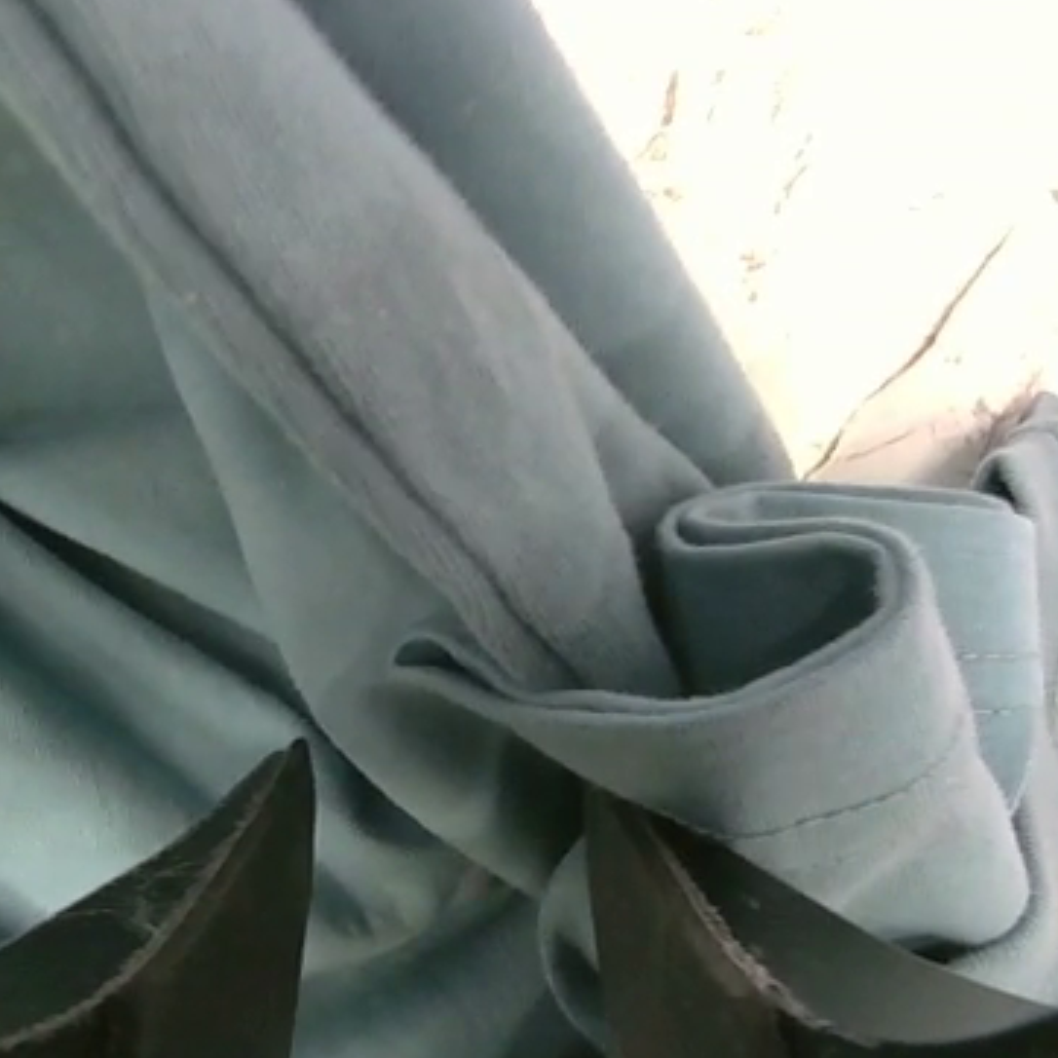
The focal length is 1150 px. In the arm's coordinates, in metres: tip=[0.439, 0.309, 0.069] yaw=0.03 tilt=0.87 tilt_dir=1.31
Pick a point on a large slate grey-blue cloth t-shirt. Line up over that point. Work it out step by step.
Large slate grey-blue cloth t-shirt: pixel (118, 358)
Going straight down, the gripper lands at: (445, 781)
Gap right in the image ≈ -0.038 m
Gap up in the image ≈ 0.060 m
Image right, in the arm's axes = (cos(yaw), sin(yaw)) = (cos(0.03), sin(0.03)) = (1.000, 0.030)
Image up, in the arm's axes = (-sin(yaw), cos(yaw)) = (-0.030, 1.000)
Move = gap right · image right + gap up · image up = -0.038 · (1.000, 0.030) + 0.060 · (-0.030, 1.000) = (-0.040, 0.059) m
Goal = tip + move = (0.439, 0.309) + (-0.040, 0.059) = (0.399, 0.368) m
Distance to move = √((-0.040)² + 0.059²) = 0.071 m
Already lined up (within 0.02 m)? 0.071 ≥ 0.02, so no
